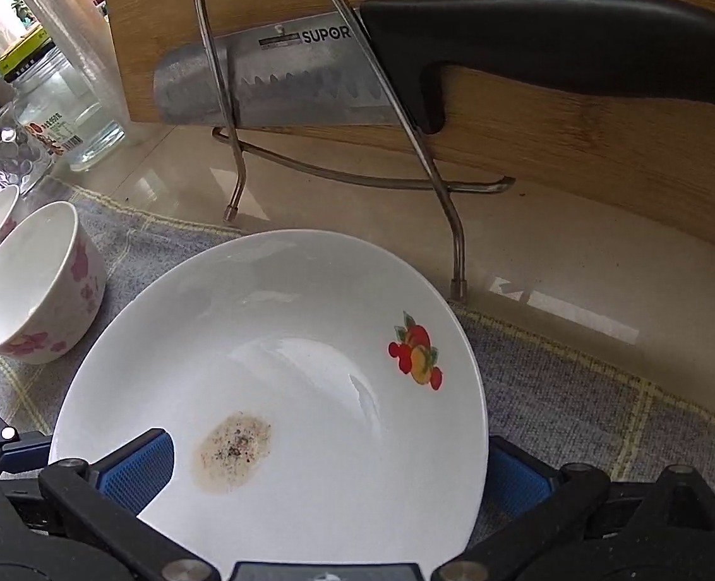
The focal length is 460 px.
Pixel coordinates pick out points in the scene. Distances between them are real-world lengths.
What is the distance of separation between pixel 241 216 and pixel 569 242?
176 millimetres

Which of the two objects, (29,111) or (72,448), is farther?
(29,111)

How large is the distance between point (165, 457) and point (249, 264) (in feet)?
0.327

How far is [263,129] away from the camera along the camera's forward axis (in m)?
0.210

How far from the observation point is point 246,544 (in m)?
0.149

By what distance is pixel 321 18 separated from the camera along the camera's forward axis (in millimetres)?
143

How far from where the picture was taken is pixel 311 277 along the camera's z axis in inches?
7.45

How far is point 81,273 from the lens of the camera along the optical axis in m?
0.229

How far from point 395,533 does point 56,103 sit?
43.9 centimetres

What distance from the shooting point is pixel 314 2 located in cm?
14.8

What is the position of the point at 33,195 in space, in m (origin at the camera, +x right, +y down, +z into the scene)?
(-0.355, -0.113, 0.423)

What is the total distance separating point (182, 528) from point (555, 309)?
17.1 centimetres

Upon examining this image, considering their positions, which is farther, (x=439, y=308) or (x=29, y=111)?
(x=29, y=111)

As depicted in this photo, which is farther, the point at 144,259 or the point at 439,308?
the point at 144,259

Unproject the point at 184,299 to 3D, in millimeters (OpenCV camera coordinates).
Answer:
(-78, 3, 202)

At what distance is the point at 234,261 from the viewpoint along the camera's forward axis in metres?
0.200

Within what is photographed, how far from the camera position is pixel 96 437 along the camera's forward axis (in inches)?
7.02

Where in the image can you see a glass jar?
(70, 109)
